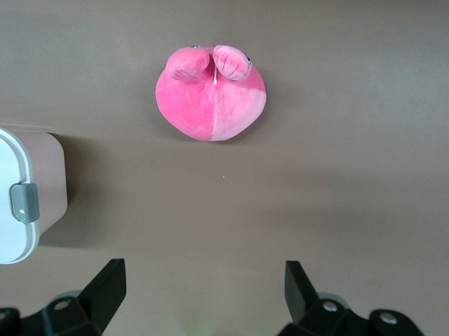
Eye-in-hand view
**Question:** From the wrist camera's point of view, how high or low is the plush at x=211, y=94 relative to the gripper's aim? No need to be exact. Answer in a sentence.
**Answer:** The up/down move of the end effector in its own frame that lines it up with the plush at x=211, y=94 is 141mm up.

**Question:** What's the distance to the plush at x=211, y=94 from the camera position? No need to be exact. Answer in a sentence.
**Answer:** Relative to the camera, the plush at x=211, y=94 sits at a depth of 392mm.

